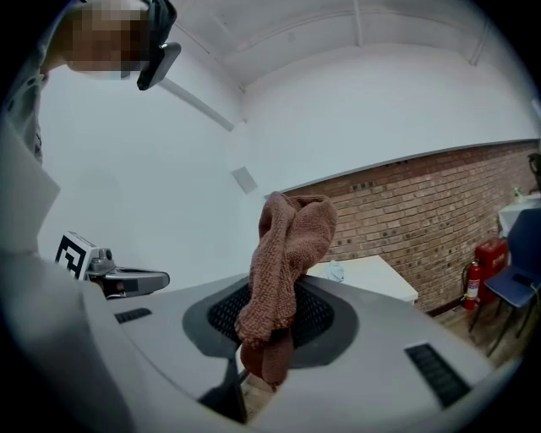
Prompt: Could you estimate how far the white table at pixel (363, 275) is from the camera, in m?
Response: approx. 0.587 m

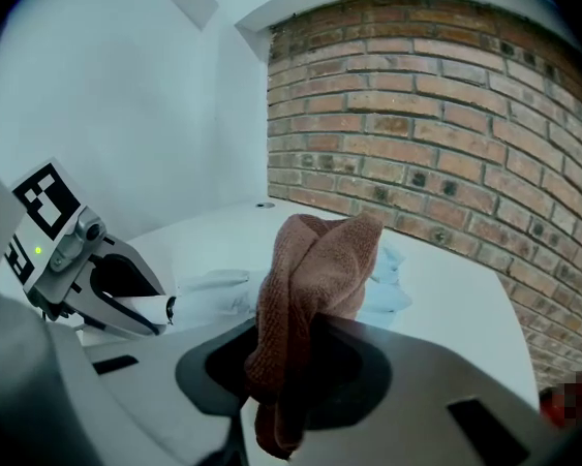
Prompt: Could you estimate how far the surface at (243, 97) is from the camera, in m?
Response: approx. 0.429 m

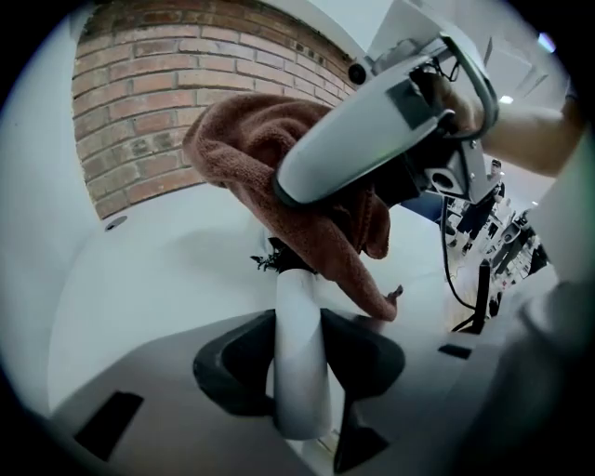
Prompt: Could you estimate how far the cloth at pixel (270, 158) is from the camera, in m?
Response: approx. 0.076 m

